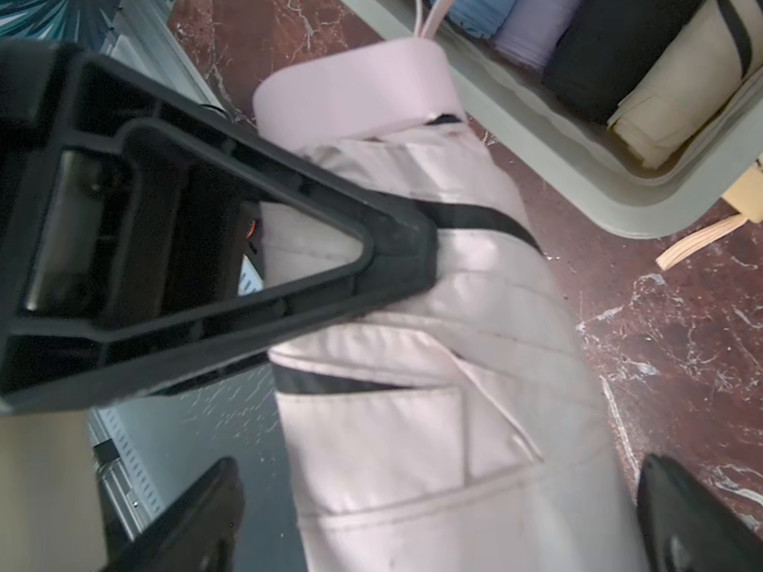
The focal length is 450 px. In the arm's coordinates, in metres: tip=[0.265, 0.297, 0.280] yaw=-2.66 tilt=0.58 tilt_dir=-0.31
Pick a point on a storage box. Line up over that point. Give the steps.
Storage box: pixel (609, 203)
Where the gripper would land: (445, 480)
Offset right in the image ~ 0.022 m
Offset up in the image ~ 0.053 m
Image right, in the arm's axes = (cos(yaw), sin(yaw)) = (cos(-2.66), sin(-2.66)) = (-0.886, -0.463)
Image up, in the arm's axes = (-sin(yaw), cos(yaw)) = (0.463, -0.886)
Move = offset right * image right + offset up * image up = 0.022 * (-0.886, -0.463) + 0.053 * (0.463, -0.886) = (0.005, -0.057) m
Goal = tip + move = (0.265, 0.297) + (0.005, -0.057) = (0.270, 0.240) m
Length of the move = sqrt(0.005**2 + (-0.057)**2) = 0.057 m
Lined up before moving (within 0.02 m)? 0.057 >= 0.02, so no
